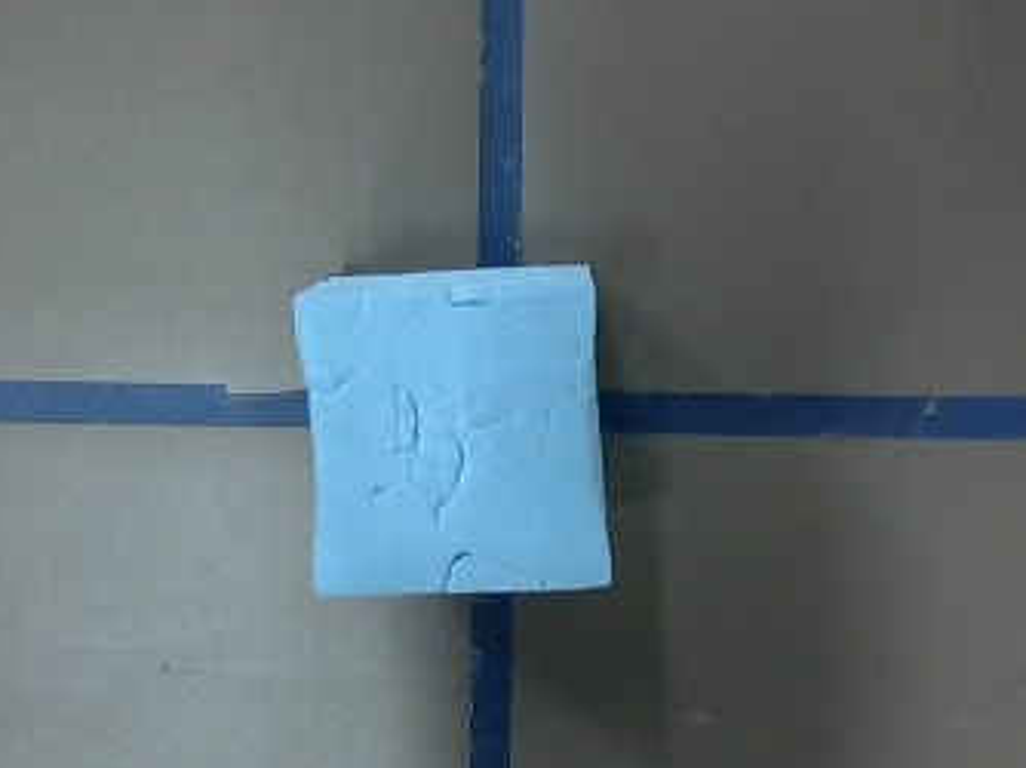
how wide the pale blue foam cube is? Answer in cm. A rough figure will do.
5
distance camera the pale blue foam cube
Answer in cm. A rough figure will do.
28
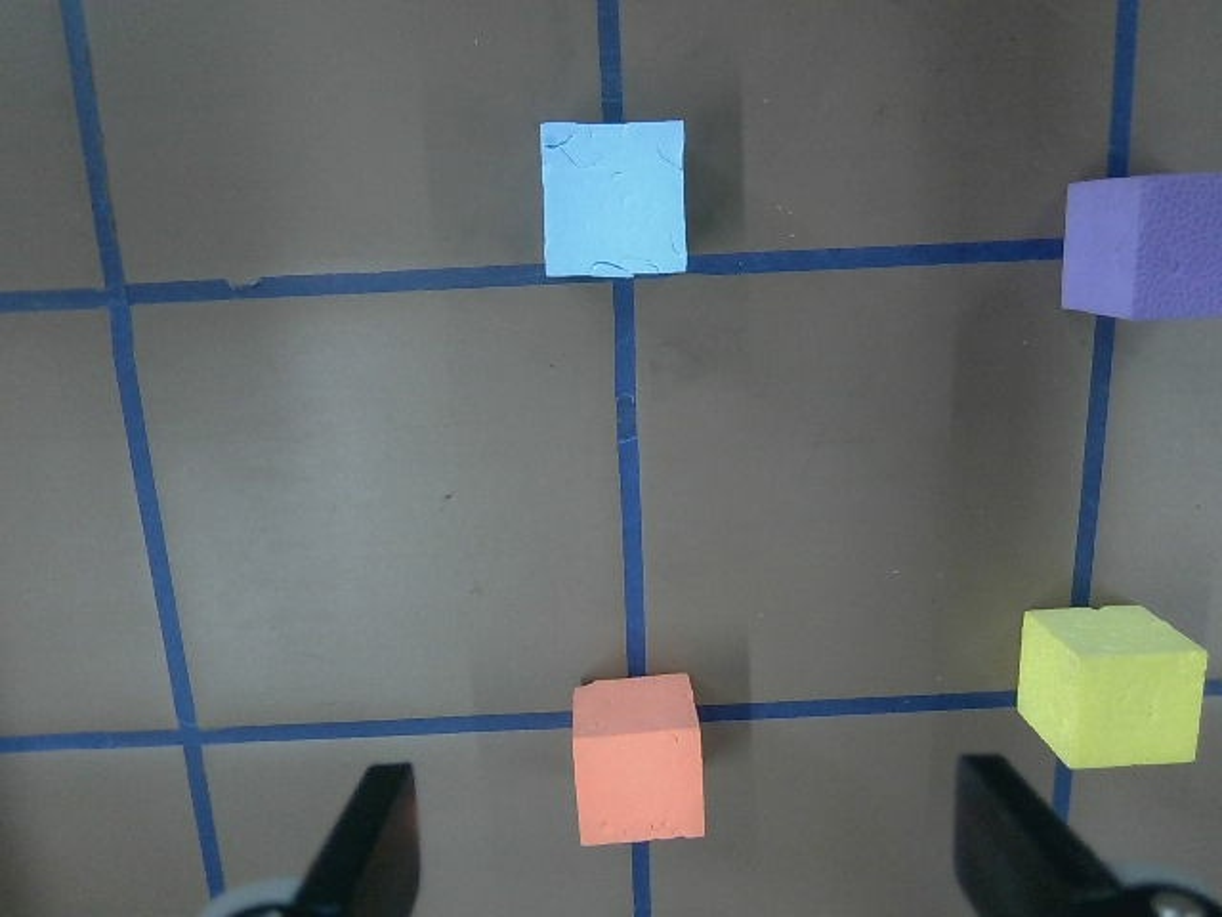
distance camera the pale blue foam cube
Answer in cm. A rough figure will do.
36
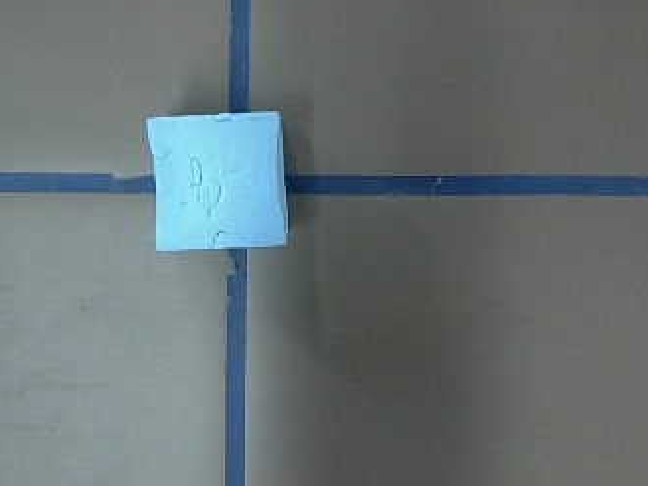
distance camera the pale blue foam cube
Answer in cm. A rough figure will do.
40
